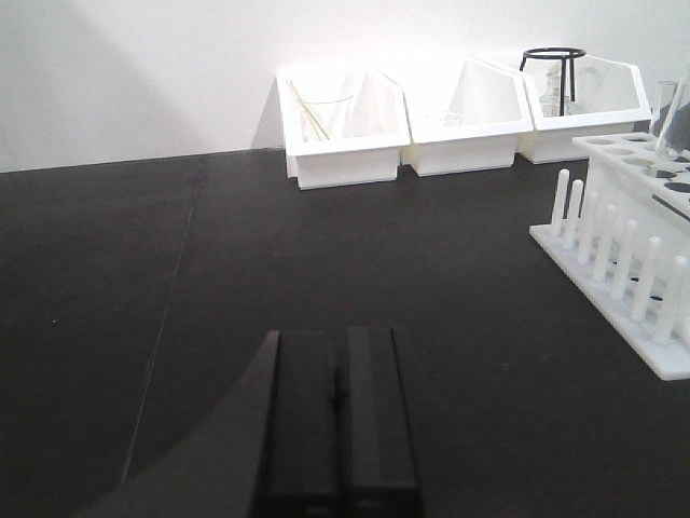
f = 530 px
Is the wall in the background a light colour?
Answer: Yes, it is
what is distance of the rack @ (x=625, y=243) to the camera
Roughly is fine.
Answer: 42cm
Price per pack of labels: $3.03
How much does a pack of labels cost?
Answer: $3.03
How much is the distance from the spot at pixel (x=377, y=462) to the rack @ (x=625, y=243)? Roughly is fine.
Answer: 41cm
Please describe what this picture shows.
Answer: A dark gripper reaches over a black tabletop with white open bins along the back wall and a white rack with pegs on the right.
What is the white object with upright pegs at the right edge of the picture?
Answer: A test tube rack
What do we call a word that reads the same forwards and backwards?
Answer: It is called a palindrome.
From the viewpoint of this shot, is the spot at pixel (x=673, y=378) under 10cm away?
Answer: nope
